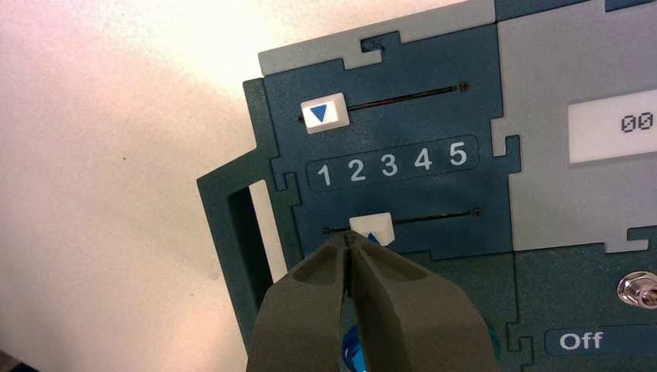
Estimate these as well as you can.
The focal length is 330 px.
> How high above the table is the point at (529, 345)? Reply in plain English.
It's 8.6 cm up.
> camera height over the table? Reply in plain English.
The camera is at 23.6 cm.
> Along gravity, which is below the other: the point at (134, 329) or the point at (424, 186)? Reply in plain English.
It's the point at (134, 329).
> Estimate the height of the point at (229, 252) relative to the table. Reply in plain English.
Its height is 8.6 cm.
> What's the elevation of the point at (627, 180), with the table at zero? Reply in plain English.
It's 8.5 cm up.
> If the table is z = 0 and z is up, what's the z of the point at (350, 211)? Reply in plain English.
Its height is 8.6 cm.
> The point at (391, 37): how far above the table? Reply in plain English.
It's 8.6 cm up.
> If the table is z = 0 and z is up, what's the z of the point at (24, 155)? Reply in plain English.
It's 0.0 cm up.
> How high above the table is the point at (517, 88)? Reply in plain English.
Its height is 8.5 cm.
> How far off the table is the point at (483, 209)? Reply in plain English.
It's 8.6 cm up.
